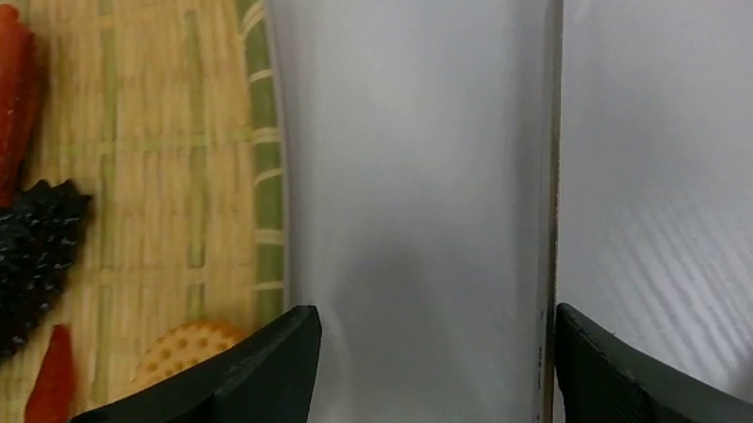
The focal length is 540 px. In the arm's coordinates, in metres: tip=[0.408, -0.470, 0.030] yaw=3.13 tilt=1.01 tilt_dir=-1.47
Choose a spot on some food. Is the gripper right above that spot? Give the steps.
Food: at (26, 264)
Spot straight below the gripper: (435, 319)
Gap right in the image ≈ -0.123 m
Gap up in the image ≈ 0.017 m
Image right, in the arm's axes = (cos(yaw), sin(yaw)) = (cos(3.13), sin(3.13)) = (-1.000, 0.012)
Image up, in the arm's axes = (-sin(yaw), cos(yaw)) = (-0.012, -1.000)
Move = gap right × image right + gap up × image up = -0.123 × (-1.000, 0.012) + 0.017 × (-0.012, -1.000) = (0.123, -0.018) m
Goal = tip + move = (0.408, -0.470) + (0.123, -0.018) = (0.531, -0.488) m
Distance to move = √(0.123² + (-0.018)²) = 0.124 m
Lined up (within 0.02 m)? 0.124 ≥ 0.02, so no
